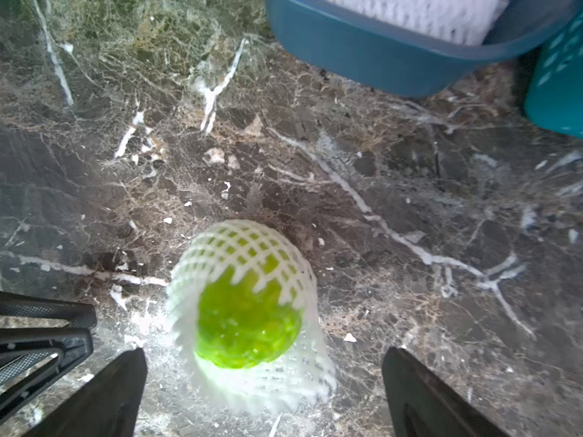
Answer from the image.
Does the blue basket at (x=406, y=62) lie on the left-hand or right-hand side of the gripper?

The side of the gripper that the blue basket at (x=406, y=62) is on is the right.

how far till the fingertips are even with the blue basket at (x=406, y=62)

Along the tool axis, the blue basket at (x=406, y=62) sits beyond the tool tip by 8.8 centimetres.

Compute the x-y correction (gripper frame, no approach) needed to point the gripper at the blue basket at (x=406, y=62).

The in-plane displacement from the gripper axis to the blue basket at (x=406, y=62) amounts to 7.5 centimetres to the right and 10.1 centimetres up.

